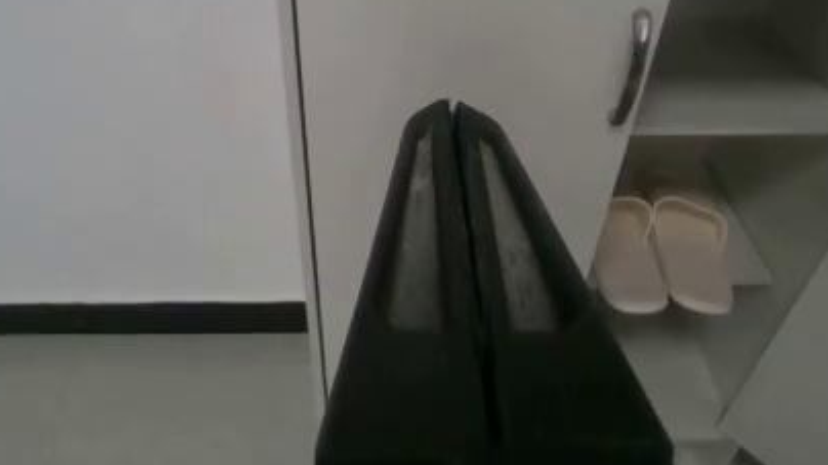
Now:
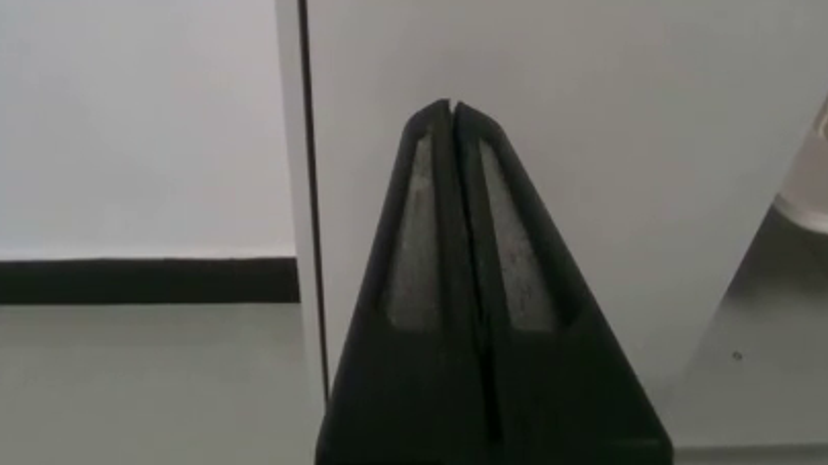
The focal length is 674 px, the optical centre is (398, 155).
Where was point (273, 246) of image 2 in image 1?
[287, 292]
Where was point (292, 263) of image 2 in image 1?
[302, 304]
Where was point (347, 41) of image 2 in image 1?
[343, 245]
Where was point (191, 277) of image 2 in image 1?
[231, 315]
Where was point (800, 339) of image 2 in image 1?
[656, 364]
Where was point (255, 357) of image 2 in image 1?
[278, 373]
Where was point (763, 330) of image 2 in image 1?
[631, 358]
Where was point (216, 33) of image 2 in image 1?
[255, 161]
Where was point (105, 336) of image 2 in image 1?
[168, 358]
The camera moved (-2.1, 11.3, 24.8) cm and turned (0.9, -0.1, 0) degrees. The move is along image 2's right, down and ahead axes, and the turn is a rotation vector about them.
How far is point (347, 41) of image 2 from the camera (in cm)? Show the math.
In image 1: (343, 245)
Lens distortion: small
Without the rotation = (343, 245) rotated by (-0.9, 0.1, 0) degrees = (344, 256)
Shift in y = 256 - 41 = 215 px
Pixels from centre = 256 - 155 = 101 px
Depth = (focal length * move down - pixels from centre * move ahead) / shift = (674 * 11.3 - 101 * 24.8) / 215 = (7616.2 - 2504.8) / 215 = 5111.4 / 215 = 23.8 cm
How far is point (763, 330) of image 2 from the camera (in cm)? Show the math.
In image 1: (631, 358)
Lens distortion: small
Without the rotation = (631, 358) rotated by (-0.9, 0.1, 0) degrees = (633, 370)
Shift in x = 633 - 763 = -130 px
Pixels from centre = 633 - 398 = 235 px
Depth = (focal length * move right - pixels from centre * move ahead) / shift = (674 * (-2.1) - 235 * 24.8) / (-130) = (-1415.4 - 5828) / (-130) = -7243.4 / (-130) = 55.7 cm
